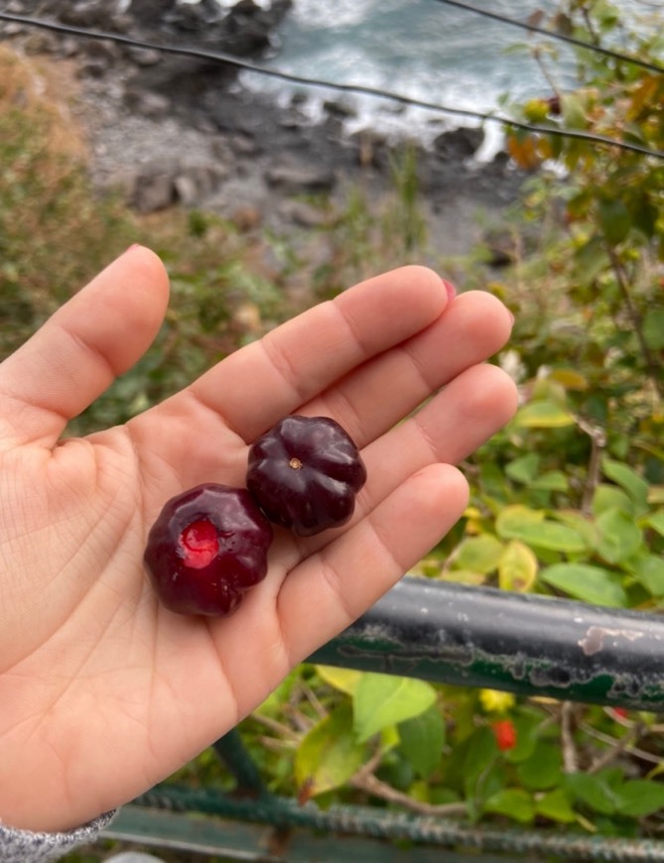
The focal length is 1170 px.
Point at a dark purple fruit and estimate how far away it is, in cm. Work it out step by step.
Position in the image: (207, 550)
Edges: (173, 610), (242, 488)
Apparent span = √((242 − 173)² + (610 − 488)²) = 140 px
Physical span ≈ 3.2 cm
Distance = focal length × physical span / apparent span = 1170 × 3.2 / 140 = 26.7 cm
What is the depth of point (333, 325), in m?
0.289
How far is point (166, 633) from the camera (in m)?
0.261
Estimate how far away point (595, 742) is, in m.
0.326
